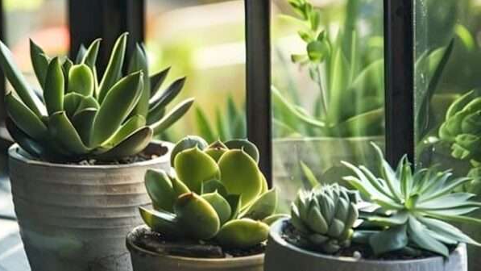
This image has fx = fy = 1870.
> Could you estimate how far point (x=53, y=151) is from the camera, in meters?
Close to 1.57 metres.
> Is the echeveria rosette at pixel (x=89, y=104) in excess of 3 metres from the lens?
no
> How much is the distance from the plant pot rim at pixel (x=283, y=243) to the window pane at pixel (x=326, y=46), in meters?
Estimated: 0.29 metres.
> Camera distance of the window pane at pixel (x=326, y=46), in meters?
Somewhere near 1.62 metres.
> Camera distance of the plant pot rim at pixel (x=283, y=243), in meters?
I'd estimate 1.37 metres.
